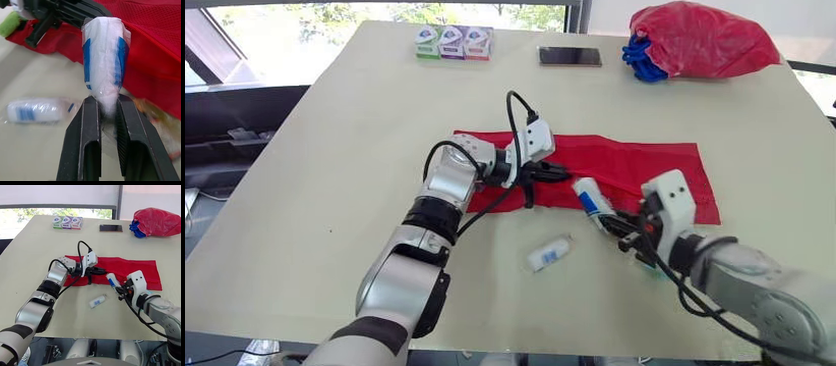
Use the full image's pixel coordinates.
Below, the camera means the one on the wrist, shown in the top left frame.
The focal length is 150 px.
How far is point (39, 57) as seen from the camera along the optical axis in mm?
227

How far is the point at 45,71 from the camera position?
0.210m

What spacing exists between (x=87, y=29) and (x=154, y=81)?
0.086 metres

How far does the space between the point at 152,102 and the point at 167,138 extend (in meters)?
0.036

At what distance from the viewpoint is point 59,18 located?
0.547ft

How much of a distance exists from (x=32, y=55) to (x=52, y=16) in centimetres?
9.2

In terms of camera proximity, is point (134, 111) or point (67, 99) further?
point (67, 99)

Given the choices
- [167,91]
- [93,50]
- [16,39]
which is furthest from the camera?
[16,39]

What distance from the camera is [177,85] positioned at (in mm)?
139

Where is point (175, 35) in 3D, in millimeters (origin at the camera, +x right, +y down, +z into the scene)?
(92, -59, 159)

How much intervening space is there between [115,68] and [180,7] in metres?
0.147

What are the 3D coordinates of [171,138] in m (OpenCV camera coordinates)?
(0.065, 0.038, 0.117)

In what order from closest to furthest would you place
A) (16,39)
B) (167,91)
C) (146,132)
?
1. (146,132)
2. (167,91)
3. (16,39)

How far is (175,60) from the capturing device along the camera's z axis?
0.143 metres

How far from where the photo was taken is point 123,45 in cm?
9.9

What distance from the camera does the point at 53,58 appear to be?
0.710 feet

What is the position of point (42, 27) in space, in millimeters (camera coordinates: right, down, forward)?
(-54, -69, 161)

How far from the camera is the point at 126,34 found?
110 millimetres

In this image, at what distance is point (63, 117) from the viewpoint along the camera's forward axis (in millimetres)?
170

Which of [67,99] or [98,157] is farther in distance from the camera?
[67,99]

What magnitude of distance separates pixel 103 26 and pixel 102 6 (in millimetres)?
70

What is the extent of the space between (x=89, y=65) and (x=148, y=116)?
0.237 ft
